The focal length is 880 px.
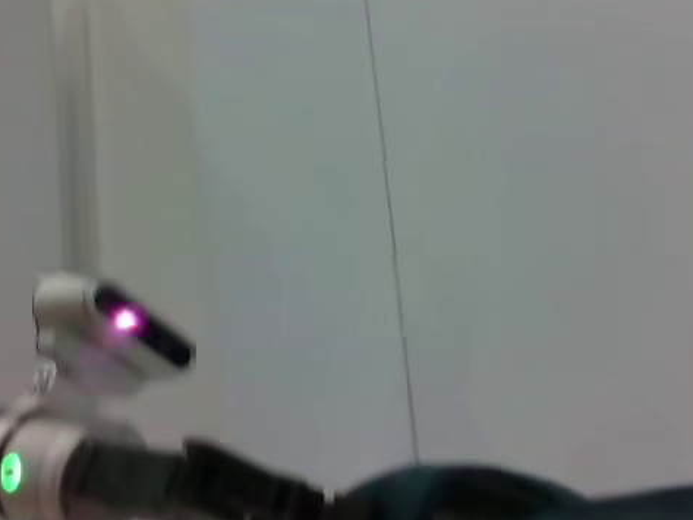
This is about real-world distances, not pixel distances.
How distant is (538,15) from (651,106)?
123 mm

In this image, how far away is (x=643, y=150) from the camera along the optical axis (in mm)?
591

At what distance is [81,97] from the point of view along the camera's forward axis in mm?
1456

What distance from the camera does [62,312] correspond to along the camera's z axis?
0.430m

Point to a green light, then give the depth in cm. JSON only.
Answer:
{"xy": [8, 473], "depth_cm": 39.9}

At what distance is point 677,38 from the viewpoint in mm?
571

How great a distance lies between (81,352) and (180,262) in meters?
0.704

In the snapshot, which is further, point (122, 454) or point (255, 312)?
point (255, 312)

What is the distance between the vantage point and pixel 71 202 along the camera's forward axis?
4.821 feet

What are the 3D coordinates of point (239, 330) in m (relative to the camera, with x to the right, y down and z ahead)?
(-0.122, 0.081, 1.013)

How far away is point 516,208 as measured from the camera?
67.7 cm

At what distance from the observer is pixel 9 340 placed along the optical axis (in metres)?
1.347

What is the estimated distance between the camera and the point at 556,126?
0.647 meters

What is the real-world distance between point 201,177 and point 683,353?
0.679m

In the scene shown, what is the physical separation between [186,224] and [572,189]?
2.016ft

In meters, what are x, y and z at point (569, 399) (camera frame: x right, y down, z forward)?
(0.157, 0.098, 0.638)

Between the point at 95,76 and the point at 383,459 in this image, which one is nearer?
the point at 383,459

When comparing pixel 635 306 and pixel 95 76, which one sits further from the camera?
pixel 95 76
